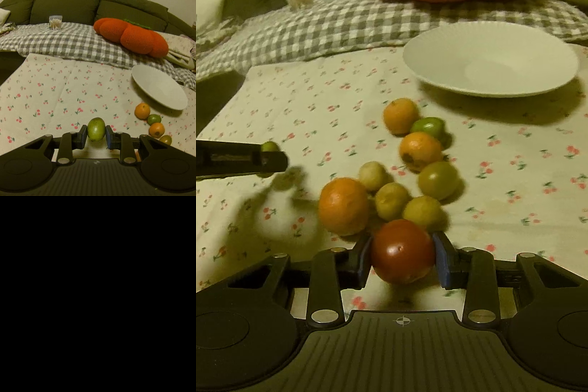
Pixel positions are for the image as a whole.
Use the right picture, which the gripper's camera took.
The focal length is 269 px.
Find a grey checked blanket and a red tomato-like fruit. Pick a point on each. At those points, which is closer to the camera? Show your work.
Grey checked blanket: pixel (339, 22), depth ~ 41.4 cm
Red tomato-like fruit: pixel (402, 250), depth ~ 11.8 cm
Compare the depths: 11.8 < 41.4
Closer to the camera: red tomato-like fruit
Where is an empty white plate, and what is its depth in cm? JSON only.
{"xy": [489, 62], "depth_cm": 32.0}
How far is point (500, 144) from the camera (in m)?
0.224
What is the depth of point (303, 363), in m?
0.041
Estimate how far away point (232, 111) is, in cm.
38.1
